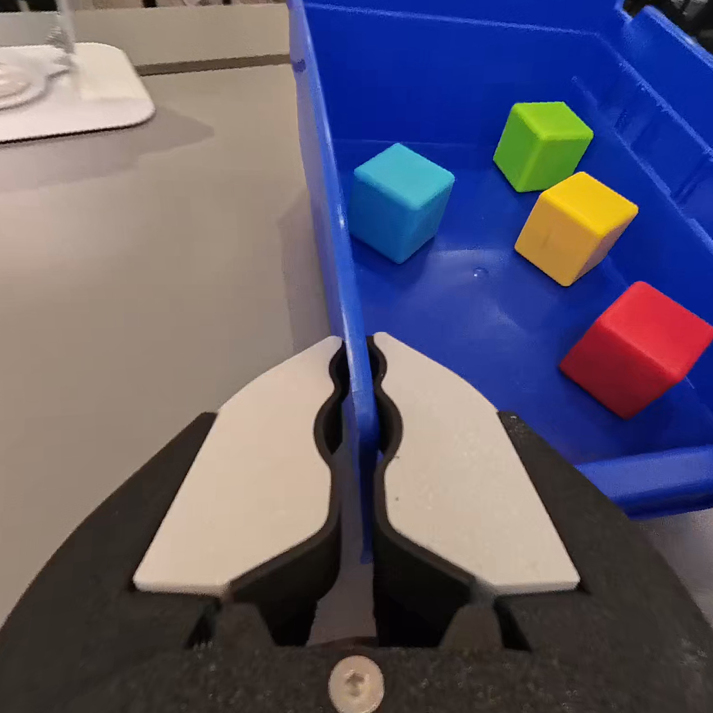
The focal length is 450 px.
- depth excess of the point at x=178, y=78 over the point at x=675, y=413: 21.2 centimeters
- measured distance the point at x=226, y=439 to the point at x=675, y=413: 22.9 centimeters
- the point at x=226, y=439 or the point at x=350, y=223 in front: the point at x=226, y=439
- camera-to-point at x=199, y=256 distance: 28.4 centimeters
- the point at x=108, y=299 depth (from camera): 25.5 centimeters
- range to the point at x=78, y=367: 22.6 centimeters
